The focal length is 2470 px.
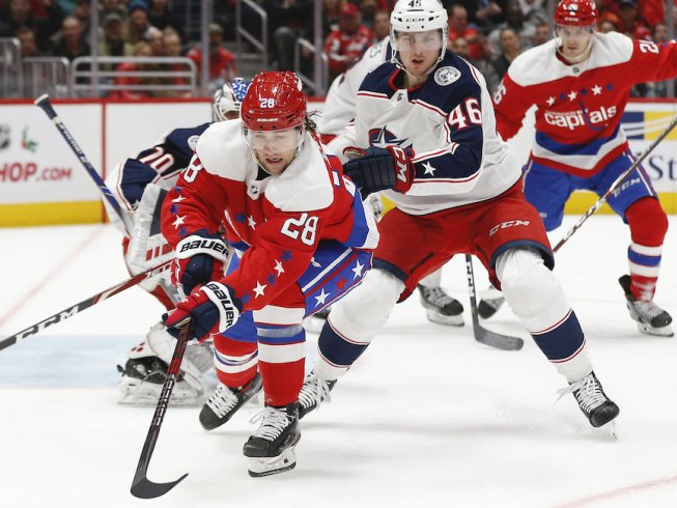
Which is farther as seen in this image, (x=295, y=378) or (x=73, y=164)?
(x=73, y=164)

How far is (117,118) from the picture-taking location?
48.1ft

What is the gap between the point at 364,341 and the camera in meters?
6.15

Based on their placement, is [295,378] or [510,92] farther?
[510,92]

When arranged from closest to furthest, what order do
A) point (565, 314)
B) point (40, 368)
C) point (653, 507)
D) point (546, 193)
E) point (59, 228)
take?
point (653, 507) → point (565, 314) → point (40, 368) → point (546, 193) → point (59, 228)

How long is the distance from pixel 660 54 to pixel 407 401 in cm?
227

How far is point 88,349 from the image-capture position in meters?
8.11

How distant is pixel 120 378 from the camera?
281 inches

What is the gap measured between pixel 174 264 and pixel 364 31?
33.7 ft

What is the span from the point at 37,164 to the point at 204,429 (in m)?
8.31

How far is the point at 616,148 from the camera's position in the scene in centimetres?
874

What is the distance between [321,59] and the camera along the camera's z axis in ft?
50.9

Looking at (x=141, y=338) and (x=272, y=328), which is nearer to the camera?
(x=272, y=328)

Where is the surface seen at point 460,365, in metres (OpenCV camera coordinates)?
(0.38, 0.35, 7.70)

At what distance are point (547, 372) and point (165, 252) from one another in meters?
1.27

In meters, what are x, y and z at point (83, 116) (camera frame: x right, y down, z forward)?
(-1.50, -0.81, 14.46)

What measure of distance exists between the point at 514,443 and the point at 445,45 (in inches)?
39.4

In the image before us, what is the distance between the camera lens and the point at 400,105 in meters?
6.26

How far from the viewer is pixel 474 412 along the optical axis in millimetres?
6537

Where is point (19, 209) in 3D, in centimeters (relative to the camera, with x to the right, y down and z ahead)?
(-186, -26, 1434)

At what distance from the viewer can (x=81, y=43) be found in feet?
50.9

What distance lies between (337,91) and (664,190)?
5.78 meters

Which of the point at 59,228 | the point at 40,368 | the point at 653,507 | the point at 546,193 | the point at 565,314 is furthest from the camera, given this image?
the point at 59,228
